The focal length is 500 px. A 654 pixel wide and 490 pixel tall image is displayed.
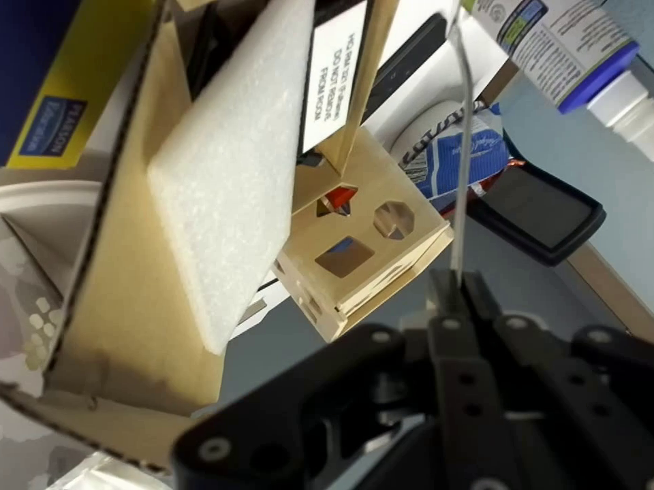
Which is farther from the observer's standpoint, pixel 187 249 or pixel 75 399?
pixel 187 249

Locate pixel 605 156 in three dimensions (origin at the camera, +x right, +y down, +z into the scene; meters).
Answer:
(1.272, -0.406, 2.202)

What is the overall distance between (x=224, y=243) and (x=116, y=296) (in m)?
0.096

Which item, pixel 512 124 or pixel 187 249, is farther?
pixel 512 124

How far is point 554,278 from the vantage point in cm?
261.2

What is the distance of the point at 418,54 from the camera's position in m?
0.415

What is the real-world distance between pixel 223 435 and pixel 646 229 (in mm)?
2581

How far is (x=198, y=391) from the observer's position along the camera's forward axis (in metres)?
0.355

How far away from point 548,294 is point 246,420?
9.018 feet

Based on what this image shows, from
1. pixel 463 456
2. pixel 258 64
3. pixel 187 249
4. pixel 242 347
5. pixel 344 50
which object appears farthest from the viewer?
pixel 242 347

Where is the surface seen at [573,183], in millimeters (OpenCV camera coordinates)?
(1220, -306, 2400)

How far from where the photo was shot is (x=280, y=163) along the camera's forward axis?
11.43 inches

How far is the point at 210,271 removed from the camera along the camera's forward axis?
25.4 cm

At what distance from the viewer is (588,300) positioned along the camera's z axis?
256.3 cm

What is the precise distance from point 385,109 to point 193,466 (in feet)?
1.461

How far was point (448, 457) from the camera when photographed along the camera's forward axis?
0.074 m

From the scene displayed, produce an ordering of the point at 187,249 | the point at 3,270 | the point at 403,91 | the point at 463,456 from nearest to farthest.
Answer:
the point at 463,456
the point at 187,249
the point at 3,270
the point at 403,91

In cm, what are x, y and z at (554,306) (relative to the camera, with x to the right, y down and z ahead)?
(119.3, 32.4, 254.2)

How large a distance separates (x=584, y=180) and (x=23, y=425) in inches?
100.30

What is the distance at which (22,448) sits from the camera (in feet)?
0.711

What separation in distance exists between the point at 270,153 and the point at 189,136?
95mm

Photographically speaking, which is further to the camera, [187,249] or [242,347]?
[242,347]

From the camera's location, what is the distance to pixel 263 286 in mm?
744
